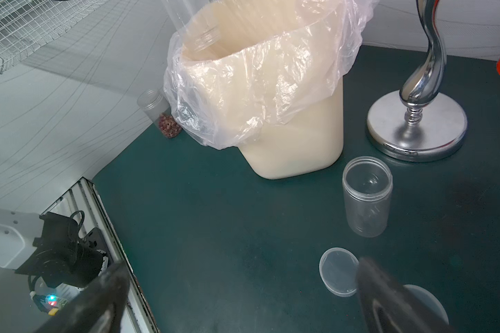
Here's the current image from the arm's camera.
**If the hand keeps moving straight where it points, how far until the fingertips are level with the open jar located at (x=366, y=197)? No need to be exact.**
15 centimetres

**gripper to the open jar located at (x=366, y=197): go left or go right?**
right

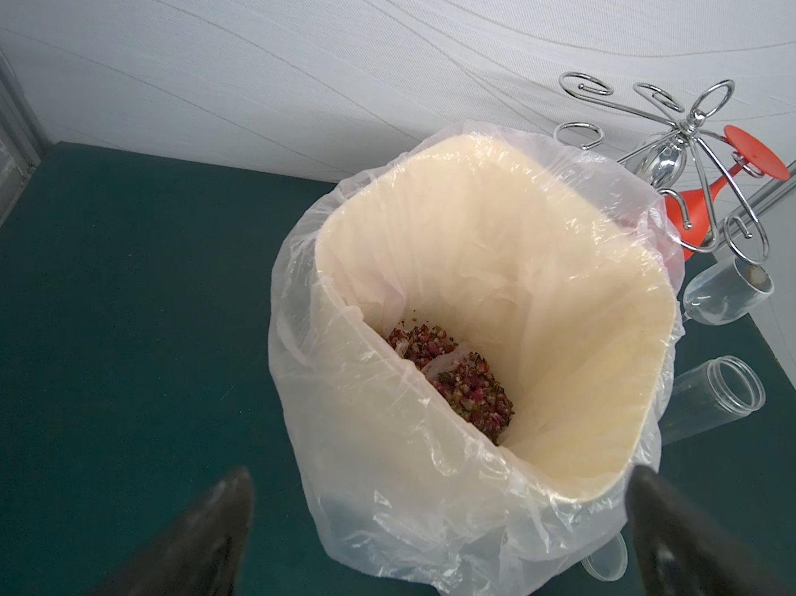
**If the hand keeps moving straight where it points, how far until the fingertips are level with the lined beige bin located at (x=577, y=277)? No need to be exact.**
20 centimetres

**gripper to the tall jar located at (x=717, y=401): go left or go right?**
right

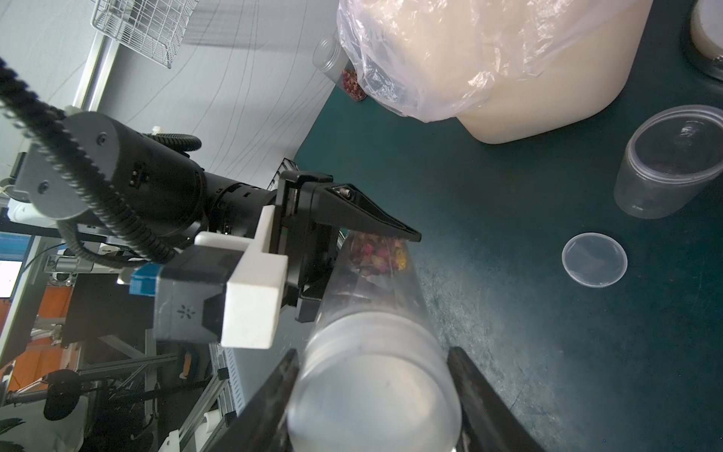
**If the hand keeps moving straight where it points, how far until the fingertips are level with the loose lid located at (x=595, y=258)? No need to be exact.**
17 centimetres

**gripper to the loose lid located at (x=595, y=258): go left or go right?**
right

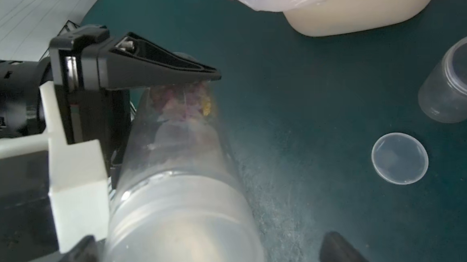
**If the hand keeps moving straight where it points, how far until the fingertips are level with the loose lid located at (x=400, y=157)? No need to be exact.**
20 centimetres

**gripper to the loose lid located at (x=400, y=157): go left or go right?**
right

